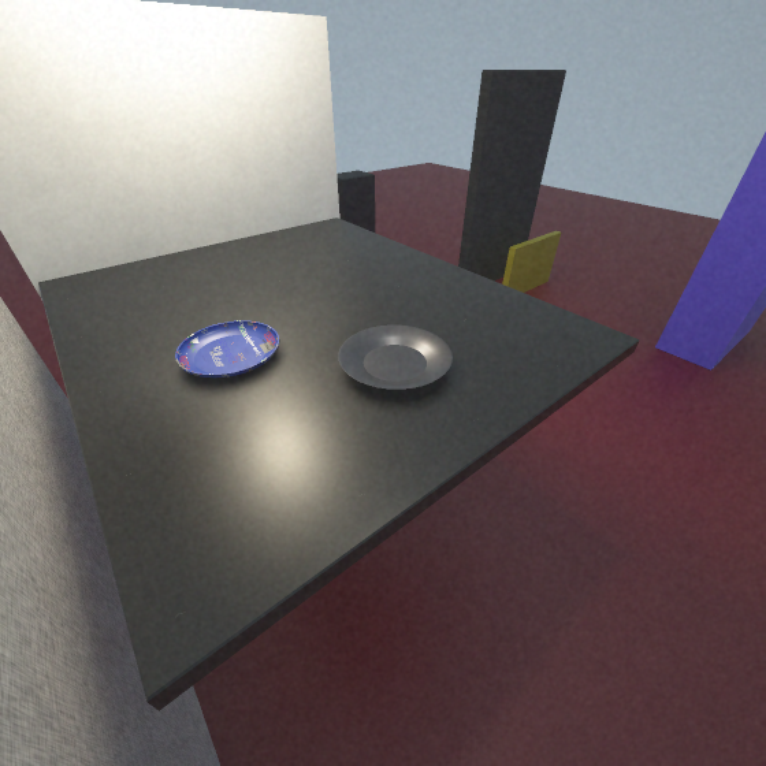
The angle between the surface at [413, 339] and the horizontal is 24°.
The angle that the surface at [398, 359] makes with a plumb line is 90°.
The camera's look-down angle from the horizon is 38°.
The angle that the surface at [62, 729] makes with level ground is 90°.
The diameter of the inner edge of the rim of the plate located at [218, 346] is 16.1 centimeters.
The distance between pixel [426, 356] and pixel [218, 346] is 36.1 centimeters.
